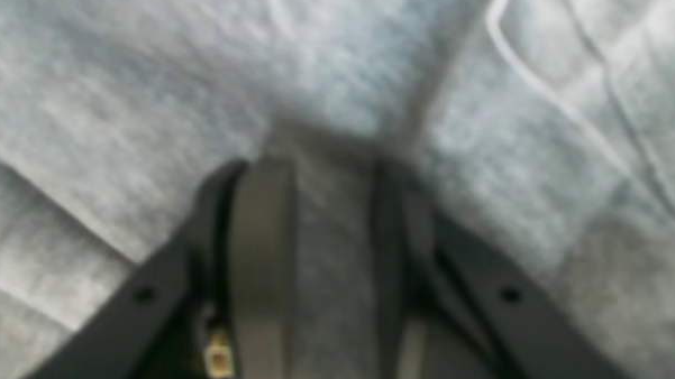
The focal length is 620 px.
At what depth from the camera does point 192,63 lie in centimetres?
11.7

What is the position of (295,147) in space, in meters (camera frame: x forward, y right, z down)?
(0.116, -0.008, -0.008)

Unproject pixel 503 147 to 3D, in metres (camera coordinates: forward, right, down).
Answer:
(0.099, 0.027, -0.007)

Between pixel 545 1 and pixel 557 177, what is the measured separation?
2.7cm

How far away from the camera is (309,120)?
0.113 meters

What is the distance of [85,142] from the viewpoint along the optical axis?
12.2 cm

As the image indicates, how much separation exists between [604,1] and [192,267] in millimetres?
74

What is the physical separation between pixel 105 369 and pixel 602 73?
3.23 inches

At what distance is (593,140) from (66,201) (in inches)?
3.83

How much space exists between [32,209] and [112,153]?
0.026 metres

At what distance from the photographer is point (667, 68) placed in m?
0.094

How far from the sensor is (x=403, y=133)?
0.354ft

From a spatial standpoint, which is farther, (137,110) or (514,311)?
(137,110)

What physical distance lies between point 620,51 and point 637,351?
0.047 m

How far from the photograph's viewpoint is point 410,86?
10.6 centimetres

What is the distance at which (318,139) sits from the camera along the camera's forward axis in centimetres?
11.3

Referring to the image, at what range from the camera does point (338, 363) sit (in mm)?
111

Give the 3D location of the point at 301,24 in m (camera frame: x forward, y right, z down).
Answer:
(0.108, -0.006, -0.028)

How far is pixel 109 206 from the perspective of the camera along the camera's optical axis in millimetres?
120

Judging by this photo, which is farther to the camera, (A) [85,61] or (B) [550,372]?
(A) [85,61]

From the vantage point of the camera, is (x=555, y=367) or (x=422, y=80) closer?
(x=555, y=367)
